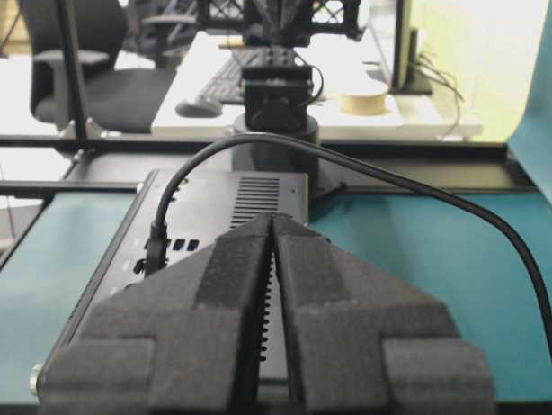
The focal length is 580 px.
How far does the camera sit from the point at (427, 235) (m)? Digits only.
0.589
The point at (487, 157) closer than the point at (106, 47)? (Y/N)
Y
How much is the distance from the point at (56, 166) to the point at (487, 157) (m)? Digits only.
0.567
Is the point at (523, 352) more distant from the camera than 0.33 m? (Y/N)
Y
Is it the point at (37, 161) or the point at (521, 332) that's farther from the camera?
point at (37, 161)
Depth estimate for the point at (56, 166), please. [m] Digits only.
0.754
